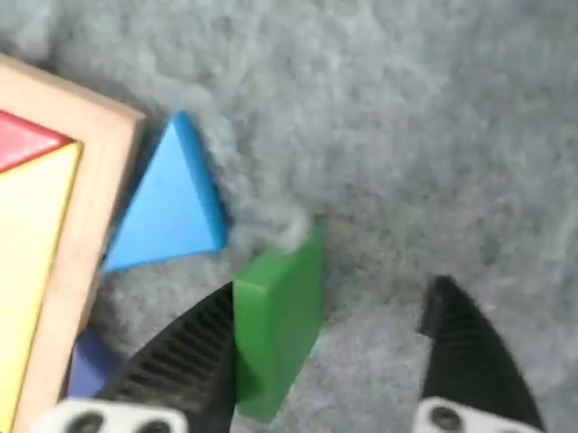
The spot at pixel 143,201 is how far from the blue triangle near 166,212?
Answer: About 0.6 cm
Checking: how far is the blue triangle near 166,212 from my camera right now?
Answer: About 9.9 cm
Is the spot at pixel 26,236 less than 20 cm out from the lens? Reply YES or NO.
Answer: YES
